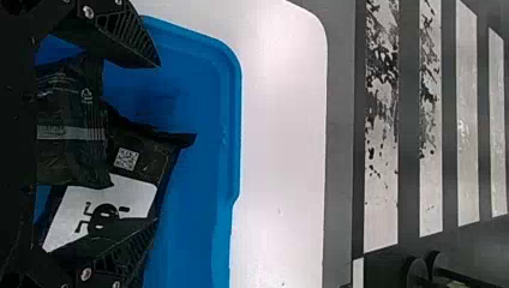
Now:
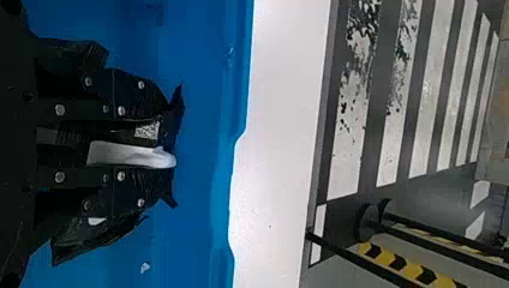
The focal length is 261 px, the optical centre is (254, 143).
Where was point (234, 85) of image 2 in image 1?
[229, 159]
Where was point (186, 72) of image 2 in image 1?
[193, 148]
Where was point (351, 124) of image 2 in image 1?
[381, 169]
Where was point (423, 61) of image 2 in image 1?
[452, 101]
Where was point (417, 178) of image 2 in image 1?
[468, 225]
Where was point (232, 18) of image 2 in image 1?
[225, 106]
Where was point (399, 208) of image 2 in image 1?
[451, 261]
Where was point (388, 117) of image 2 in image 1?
[422, 159]
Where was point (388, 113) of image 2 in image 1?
[421, 156]
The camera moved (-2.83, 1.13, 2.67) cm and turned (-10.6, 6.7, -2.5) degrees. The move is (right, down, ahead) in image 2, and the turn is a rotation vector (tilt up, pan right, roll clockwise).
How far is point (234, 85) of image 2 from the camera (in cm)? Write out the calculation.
Same point in image 1: (229, 159)
Lens distortion: small
Corrected for the turn = (229, 159) rotated by (10.6, -6.7, 2.5) degrees = (198, 109)
Shift in x = 198 - 234 = -36 px
Pixels from centre = 198 - 254 = -56 px
Depth = (focal length × move right - pixels from centre × move ahead) / shift = (261 × (-2.83) - (-56) × 2.67) / (-36) = (-738.63 - (-149.52)) / (-36) = -589.11 / (-36) = 16.4 cm
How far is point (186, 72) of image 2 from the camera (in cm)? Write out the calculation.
Same point in image 1: (193, 148)
Lens distortion: small
Corrected for the turn = (193, 148) rotated by (10.6, -6.7, 2.5) degrees = (159, 95)
Shift in x = 159 - 186 = -27 px
Pixels from centre = 159 - 254 = -95 px
Depth = (focal length × move right - pixels from centre × move ahead) / shift = (261 × (-2.83) - (-95) × 2.67) / (-27) = (-738.63 - (-253.65)) / (-27) = -484.98 / (-27) = 18.0 cm
